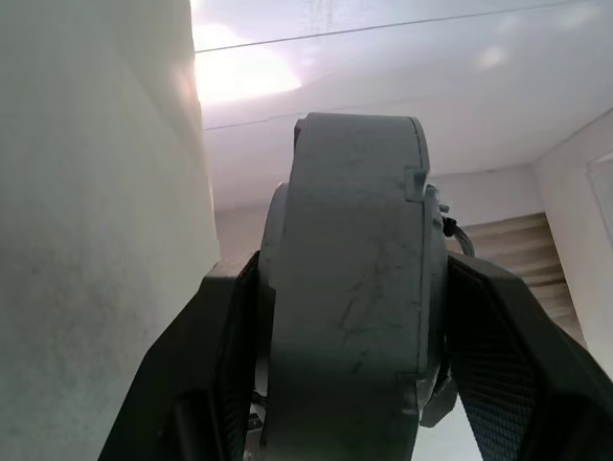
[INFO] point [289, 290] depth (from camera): 77 mm
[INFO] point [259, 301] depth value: 86 mm
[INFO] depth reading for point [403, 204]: 84 mm
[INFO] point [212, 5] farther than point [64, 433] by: 591 mm
